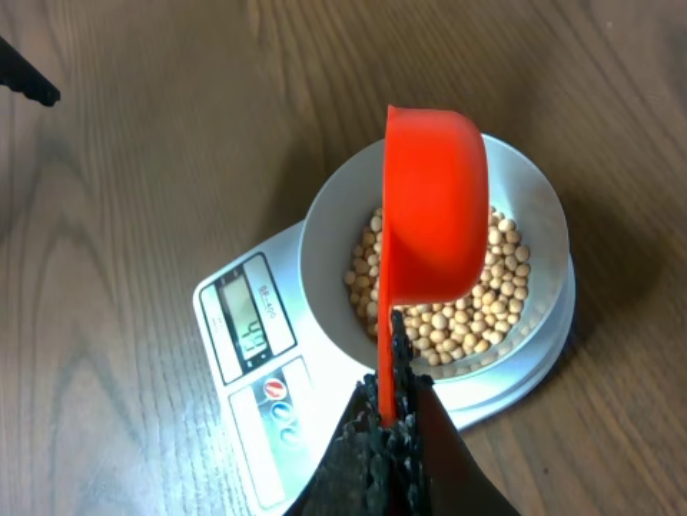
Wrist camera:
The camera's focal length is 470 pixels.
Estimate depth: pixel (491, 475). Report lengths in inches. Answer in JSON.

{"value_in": 9.4}

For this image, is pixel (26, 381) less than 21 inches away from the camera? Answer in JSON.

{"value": true}

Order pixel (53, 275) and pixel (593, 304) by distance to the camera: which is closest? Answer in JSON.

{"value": "pixel (593, 304)"}

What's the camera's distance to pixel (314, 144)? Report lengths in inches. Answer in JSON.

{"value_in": 13.6}

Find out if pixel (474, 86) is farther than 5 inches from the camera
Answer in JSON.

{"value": true}

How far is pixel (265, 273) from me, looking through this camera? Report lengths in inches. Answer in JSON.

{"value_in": 11.7}

